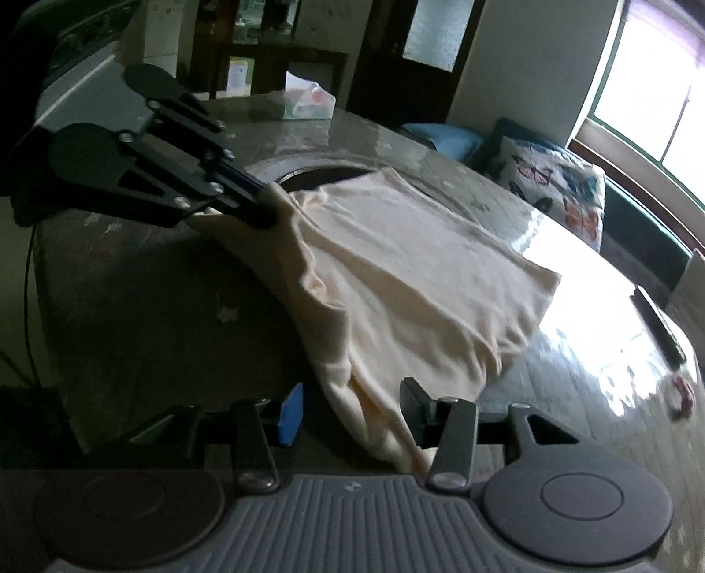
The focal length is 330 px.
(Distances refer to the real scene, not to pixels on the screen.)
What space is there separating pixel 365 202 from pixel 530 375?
10.35 inches

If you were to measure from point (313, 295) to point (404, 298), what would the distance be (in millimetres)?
101

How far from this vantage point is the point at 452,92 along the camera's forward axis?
174.7cm

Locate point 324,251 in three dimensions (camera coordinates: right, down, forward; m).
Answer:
(-0.024, -0.045, 0.270)

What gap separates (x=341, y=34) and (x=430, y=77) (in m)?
0.834

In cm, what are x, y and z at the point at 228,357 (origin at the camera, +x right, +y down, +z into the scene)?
(-7.9, 3.3, 19.6)

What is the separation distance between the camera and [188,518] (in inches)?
1.65

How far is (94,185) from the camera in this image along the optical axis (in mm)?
109

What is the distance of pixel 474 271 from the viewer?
1.051 ft

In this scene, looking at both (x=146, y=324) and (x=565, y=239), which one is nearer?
(x=146, y=324)

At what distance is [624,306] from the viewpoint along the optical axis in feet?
1.247

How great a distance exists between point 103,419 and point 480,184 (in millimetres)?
627

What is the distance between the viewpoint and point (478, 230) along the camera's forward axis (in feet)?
1.266

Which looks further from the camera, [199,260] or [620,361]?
[620,361]

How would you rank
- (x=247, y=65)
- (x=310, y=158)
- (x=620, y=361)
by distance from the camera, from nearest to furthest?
(x=620, y=361) < (x=310, y=158) < (x=247, y=65)

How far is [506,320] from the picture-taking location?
27.2 centimetres

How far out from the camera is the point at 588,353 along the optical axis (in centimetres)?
27.8
